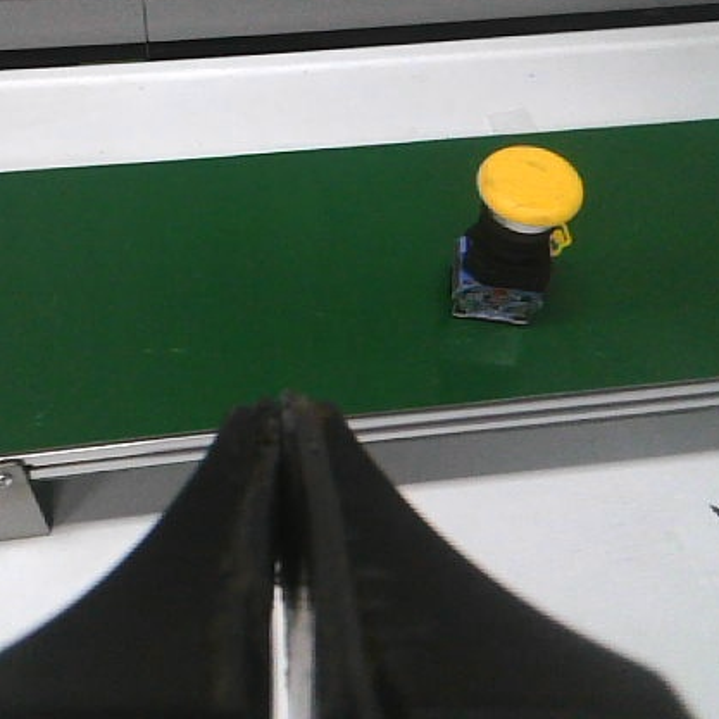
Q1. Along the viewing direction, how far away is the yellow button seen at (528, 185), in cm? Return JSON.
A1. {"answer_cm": 31.1}

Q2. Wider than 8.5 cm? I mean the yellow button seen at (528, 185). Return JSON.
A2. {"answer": false}

